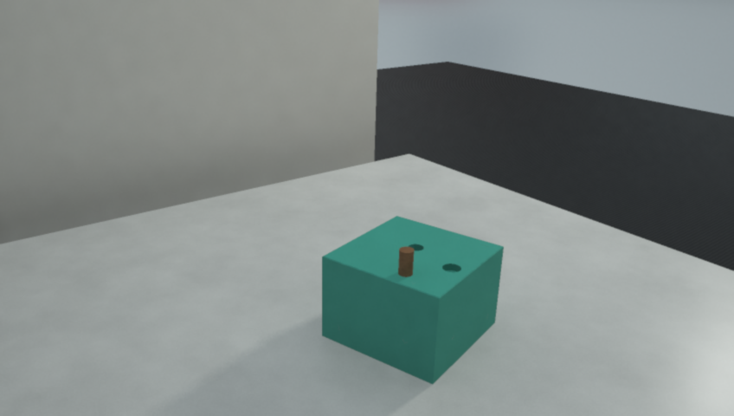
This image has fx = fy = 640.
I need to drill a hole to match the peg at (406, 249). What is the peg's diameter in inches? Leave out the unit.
0.3
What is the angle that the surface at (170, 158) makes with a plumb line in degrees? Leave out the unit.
0
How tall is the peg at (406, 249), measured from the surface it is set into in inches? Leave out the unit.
0.6
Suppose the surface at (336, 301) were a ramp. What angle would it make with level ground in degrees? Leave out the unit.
90
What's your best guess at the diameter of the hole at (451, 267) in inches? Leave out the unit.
0.4
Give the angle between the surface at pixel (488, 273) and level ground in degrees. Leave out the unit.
90
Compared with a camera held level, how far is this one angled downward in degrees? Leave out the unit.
22
